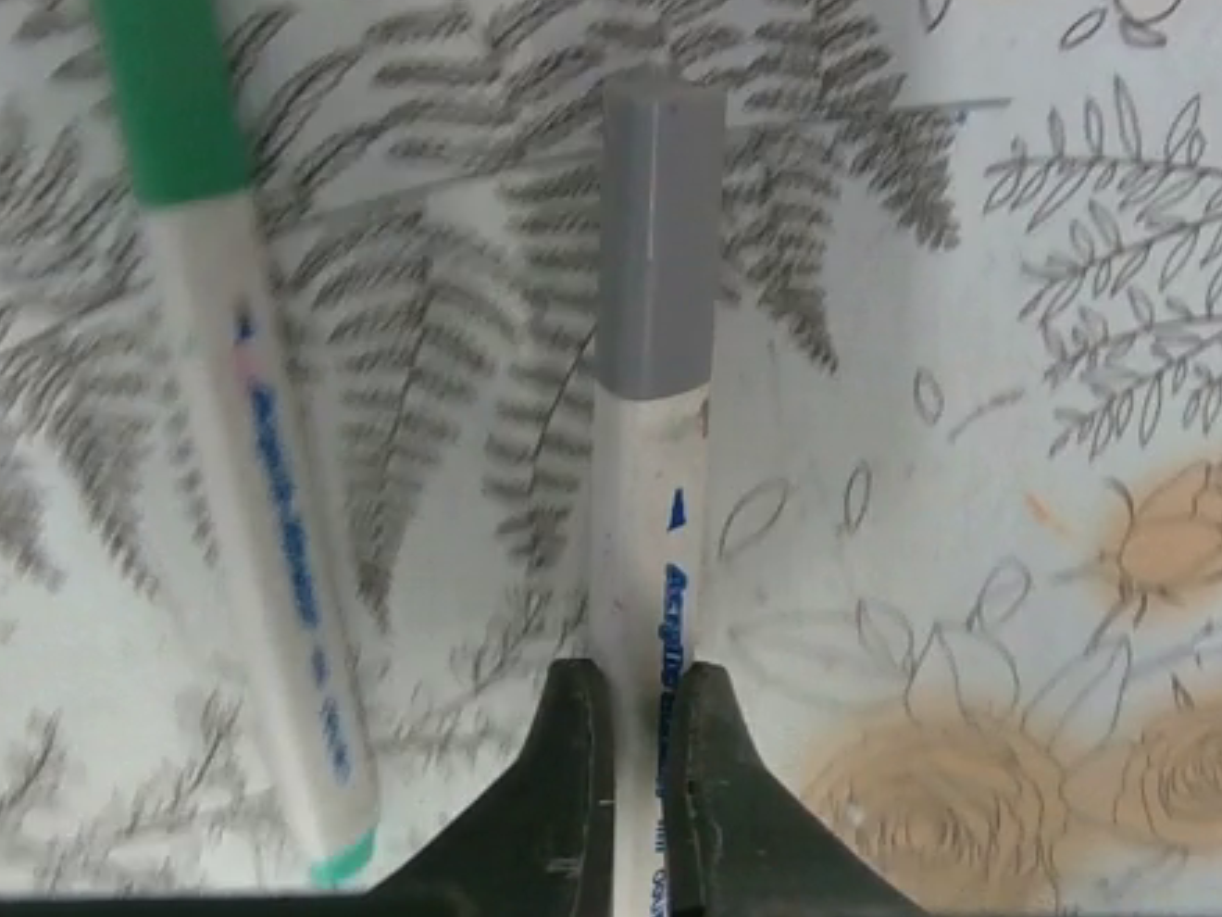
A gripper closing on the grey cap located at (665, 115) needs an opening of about 11 mm.
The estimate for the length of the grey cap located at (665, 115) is 31 mm.
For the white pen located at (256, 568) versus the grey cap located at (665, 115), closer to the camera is the grey cap.
